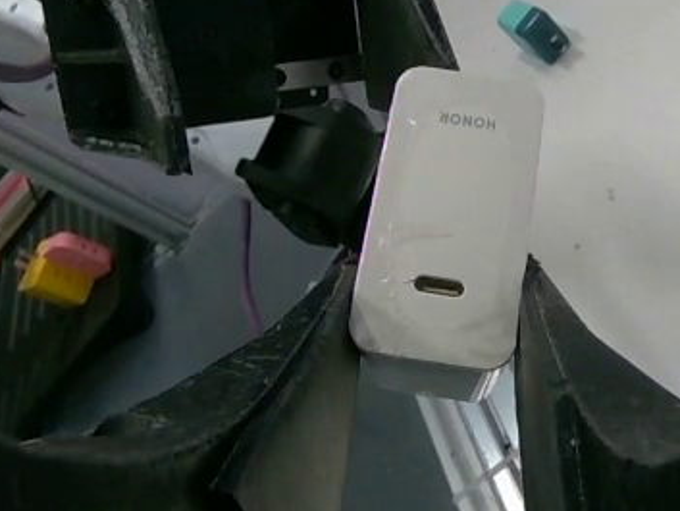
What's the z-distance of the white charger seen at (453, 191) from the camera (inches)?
I'd say 5.2 inches.
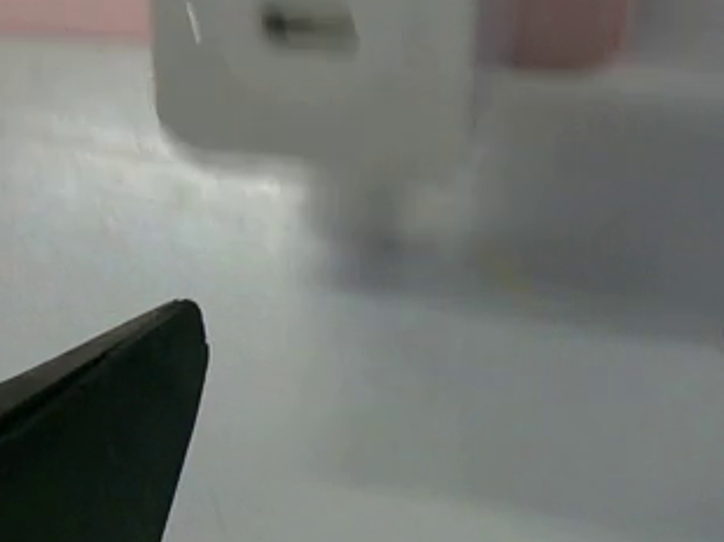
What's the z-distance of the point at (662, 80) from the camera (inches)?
I'd say 5.8 inches.
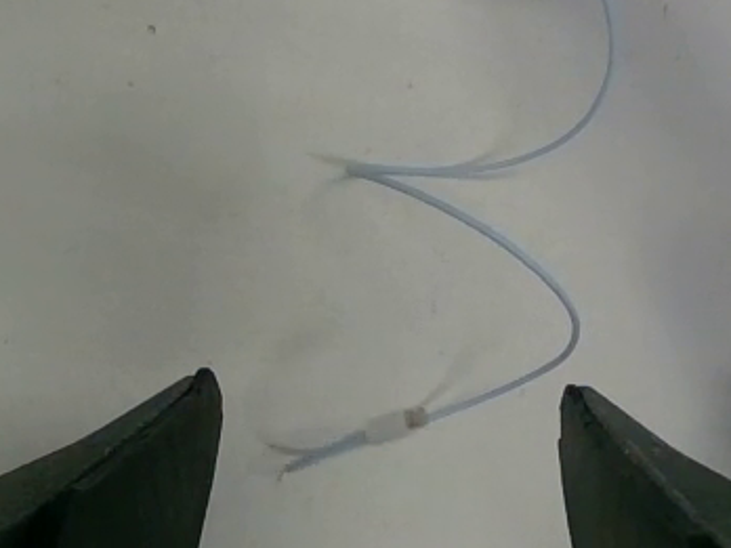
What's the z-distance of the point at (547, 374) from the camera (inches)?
I'd say 17.1 inches.
